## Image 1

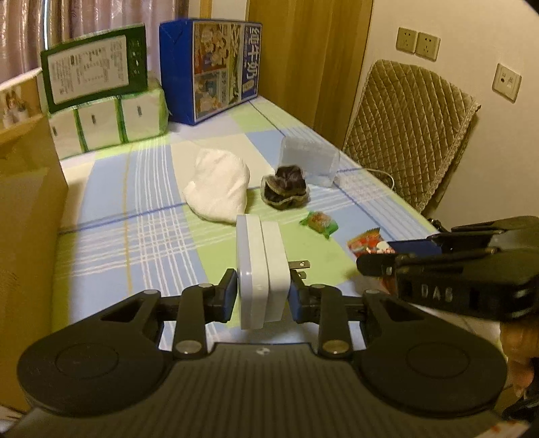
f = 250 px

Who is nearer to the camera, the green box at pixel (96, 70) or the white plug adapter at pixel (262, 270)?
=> white plug adapter
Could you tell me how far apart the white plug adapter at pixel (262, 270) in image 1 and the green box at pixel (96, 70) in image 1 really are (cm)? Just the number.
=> 44.2
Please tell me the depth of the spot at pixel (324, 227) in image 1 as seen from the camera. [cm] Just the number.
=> 28.6
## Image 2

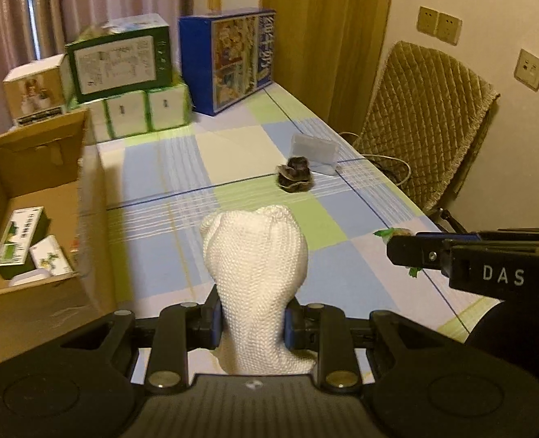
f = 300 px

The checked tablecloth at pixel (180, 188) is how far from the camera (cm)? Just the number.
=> 47.7
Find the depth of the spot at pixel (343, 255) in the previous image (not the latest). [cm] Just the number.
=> 26.7
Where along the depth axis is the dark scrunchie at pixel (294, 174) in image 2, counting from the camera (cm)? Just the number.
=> 47.8
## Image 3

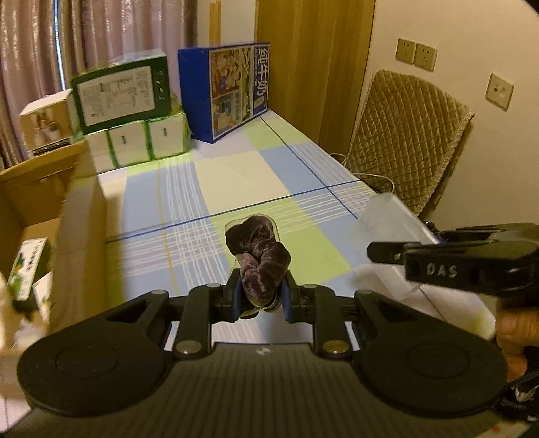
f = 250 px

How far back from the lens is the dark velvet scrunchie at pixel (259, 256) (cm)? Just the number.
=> 14.7
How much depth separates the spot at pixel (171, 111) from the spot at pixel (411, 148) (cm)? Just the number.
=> 25.0
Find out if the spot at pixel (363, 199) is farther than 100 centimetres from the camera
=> no
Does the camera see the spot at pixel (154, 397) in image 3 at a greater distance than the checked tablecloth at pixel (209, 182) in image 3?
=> no
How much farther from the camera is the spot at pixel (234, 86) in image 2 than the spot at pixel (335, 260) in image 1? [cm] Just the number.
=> 41.9
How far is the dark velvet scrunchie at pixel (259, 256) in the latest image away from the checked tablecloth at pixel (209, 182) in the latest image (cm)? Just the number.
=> 34.4
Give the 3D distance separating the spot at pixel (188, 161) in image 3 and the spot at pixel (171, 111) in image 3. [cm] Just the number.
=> 12.1
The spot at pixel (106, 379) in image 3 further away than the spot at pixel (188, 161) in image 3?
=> no
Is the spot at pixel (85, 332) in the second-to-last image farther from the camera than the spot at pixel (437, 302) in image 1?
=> no
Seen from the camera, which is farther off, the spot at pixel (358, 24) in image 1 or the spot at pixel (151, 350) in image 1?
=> spot at pixel (358, 24) in image 1
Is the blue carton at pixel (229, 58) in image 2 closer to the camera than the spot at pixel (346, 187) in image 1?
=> no
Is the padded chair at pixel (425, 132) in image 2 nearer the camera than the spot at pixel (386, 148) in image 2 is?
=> yes
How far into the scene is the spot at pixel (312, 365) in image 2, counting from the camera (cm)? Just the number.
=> 11.3
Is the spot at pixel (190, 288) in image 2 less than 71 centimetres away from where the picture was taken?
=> yes
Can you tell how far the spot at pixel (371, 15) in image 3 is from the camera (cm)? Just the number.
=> 70.0
